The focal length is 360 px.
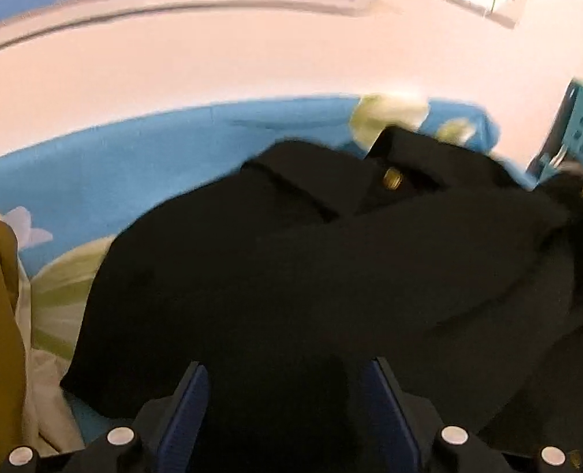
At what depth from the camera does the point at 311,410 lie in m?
0.125

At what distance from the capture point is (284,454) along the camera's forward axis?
117 millimetres

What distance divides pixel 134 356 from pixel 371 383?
0.108m

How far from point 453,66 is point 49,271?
0.484 m

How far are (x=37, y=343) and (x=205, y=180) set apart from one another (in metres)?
0.197

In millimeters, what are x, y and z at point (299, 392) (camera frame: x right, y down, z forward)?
(3, 61, 130)

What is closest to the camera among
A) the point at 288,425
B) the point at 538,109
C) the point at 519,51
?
the point at 288,425

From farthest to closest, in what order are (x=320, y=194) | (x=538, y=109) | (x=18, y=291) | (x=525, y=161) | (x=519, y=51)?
(x=525, y=161) → (x=538, y=109) → (x=519, y=51) → (x=320, y=194) → (x=18, y=291)

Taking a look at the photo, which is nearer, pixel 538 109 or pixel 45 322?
pixel 45 322

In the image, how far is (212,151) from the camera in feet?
0.996

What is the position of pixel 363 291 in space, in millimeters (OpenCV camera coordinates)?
(34, 25, 163)

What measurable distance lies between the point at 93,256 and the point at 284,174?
0.462 ft

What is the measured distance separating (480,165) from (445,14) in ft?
0.645

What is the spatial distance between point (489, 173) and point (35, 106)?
0.409 meters

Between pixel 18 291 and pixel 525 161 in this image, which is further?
pixel 525 161

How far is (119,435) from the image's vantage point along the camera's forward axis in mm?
66

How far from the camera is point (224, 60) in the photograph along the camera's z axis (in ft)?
0.916

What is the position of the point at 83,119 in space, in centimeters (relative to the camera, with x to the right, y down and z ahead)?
(-16.8, -10.2, 24.7)

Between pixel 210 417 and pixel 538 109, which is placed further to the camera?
pixel 538 109

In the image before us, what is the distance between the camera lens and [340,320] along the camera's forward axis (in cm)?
15.2

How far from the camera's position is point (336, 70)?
33.5 centimetres

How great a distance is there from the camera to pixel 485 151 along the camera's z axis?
0.501 m

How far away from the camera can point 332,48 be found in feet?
1.034
